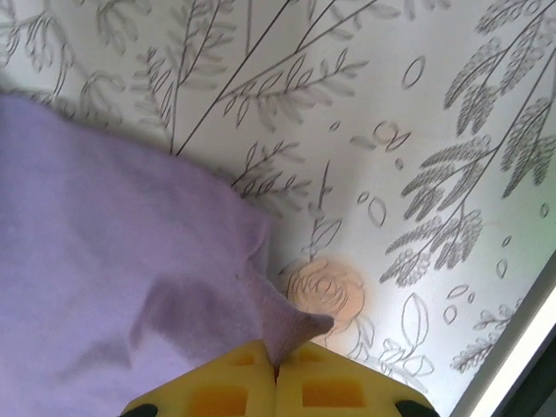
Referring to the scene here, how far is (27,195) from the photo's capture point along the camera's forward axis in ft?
0.411

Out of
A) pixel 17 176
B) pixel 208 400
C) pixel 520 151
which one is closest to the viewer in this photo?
pixel 208 400

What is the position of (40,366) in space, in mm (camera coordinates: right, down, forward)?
(-90, 60, 141)

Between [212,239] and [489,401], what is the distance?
0.110m

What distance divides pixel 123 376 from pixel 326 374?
0.094 metres

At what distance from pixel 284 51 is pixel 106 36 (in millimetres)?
53

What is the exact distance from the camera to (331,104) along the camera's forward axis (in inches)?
4.16

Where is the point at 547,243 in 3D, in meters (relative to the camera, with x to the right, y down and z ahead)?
(0.076, 0.010, 0.109)

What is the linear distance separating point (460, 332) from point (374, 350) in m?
0.028

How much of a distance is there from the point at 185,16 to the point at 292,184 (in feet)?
0.182

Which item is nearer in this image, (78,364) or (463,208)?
(463,208)

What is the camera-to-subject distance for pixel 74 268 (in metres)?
0.129

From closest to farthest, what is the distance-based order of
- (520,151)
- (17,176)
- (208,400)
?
(208,400) < (520,151) < (17,176)

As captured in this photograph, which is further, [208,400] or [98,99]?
[98,99]

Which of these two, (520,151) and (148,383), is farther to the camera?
(148,383)

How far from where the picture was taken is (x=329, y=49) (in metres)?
0.101

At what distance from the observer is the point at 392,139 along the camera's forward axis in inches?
4.17

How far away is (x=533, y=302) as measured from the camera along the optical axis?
0.379 feet

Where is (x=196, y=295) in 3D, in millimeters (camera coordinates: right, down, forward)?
(-26, 28, 124)

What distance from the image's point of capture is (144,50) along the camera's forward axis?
0.110 meters

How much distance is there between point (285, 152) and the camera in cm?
11.3

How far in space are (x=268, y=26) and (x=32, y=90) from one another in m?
0.080

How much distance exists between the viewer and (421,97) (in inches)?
3.97
